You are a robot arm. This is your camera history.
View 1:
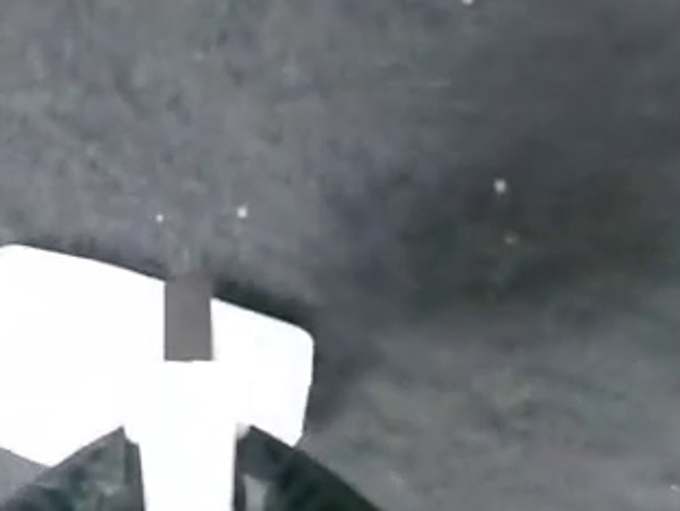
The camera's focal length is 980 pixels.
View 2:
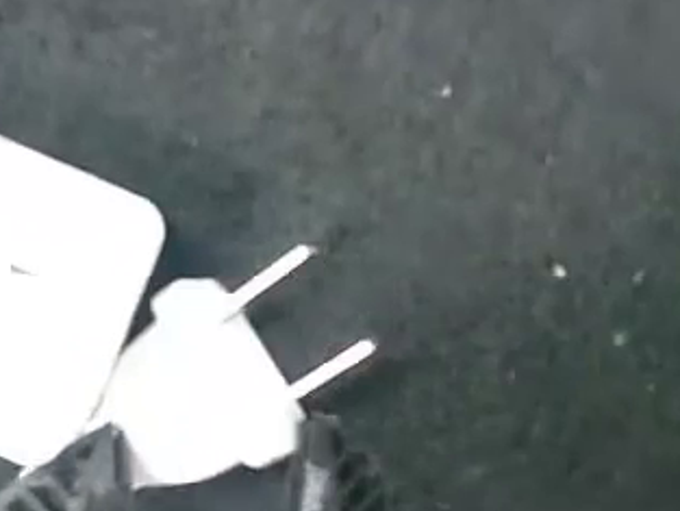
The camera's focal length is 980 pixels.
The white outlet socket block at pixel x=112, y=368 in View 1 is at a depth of 139 mm.
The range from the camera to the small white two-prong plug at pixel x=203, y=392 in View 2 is 115 mm.
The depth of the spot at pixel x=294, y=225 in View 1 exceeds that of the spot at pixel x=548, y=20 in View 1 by 24 mm.
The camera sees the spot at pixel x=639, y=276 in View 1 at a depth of 134 mm.
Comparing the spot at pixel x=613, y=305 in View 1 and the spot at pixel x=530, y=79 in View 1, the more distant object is the spot at pixel x=613, y=305 in View 1.
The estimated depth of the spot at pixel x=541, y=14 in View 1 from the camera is 108 mm.
